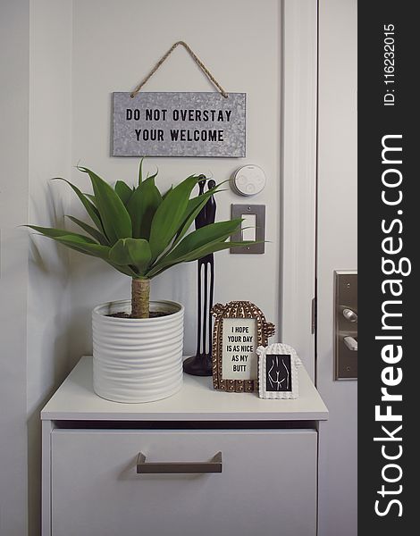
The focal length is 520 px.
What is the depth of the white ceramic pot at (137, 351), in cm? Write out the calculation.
Edges: (130, 300), (130, 403)
Real size ≈ 20.6 cm
Size in the image = 403 − 300 = 103 px
Depth = focal length × real size / size in the image = 520 × 20.6 / 103 = 104.0 cm
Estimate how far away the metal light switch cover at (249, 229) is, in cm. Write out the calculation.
Edges: (247, 204), (247, 254)
Real size ≈ 12.9 cm
Size in the image = 254 − 204 = 50 px
Depth = focal length × real size / size in the image = 520 × 12.9 / 50 = 134.2 cm
